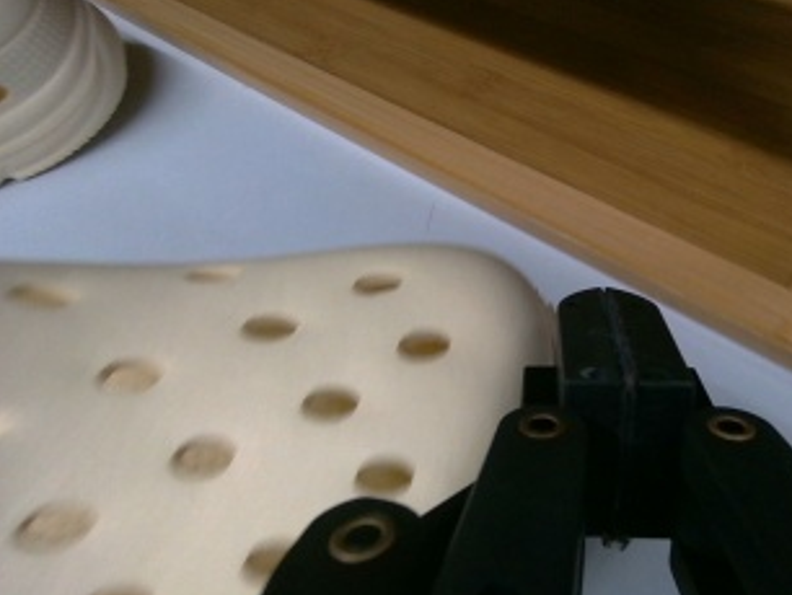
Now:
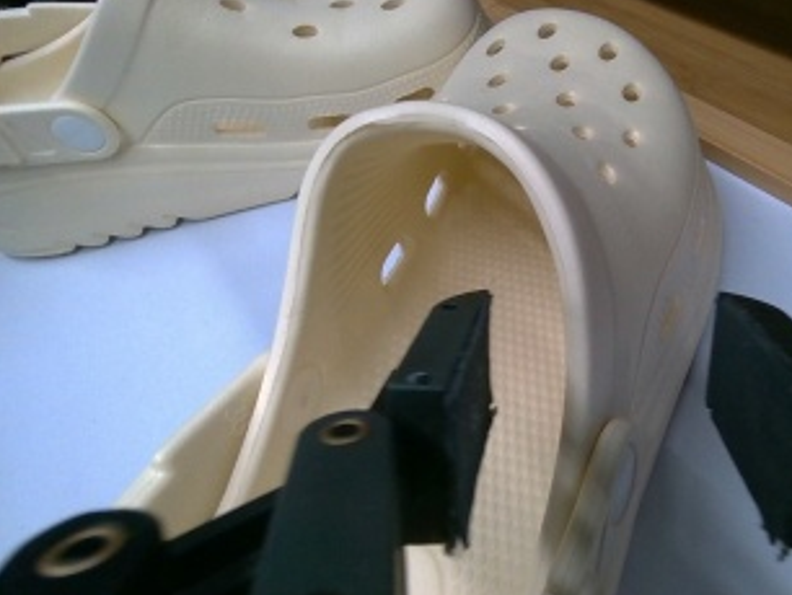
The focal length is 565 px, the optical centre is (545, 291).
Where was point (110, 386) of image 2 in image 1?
out of view
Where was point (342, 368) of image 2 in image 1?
out of view
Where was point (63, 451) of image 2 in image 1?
out of view
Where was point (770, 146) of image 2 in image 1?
[380, 109]
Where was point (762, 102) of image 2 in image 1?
[387, 66]
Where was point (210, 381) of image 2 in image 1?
out of view
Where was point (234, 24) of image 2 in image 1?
out of view
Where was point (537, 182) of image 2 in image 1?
out of view
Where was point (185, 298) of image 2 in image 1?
out of view
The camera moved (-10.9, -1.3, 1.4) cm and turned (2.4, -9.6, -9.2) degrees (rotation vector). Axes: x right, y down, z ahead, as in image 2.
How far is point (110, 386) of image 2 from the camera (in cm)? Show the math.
Match in image 1: out of view, so can't triangulate
Depth ≈ 21.2 cm
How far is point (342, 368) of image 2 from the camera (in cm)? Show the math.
Match in image 1: out of view, so can't triangulate
Depth ≈ 15.8 cm
